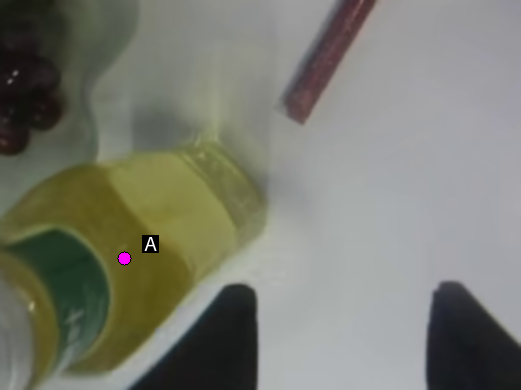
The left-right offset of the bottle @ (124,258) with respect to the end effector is 6.4 centimetres to the left.
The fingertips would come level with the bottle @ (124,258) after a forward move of 7.4 centimetres.
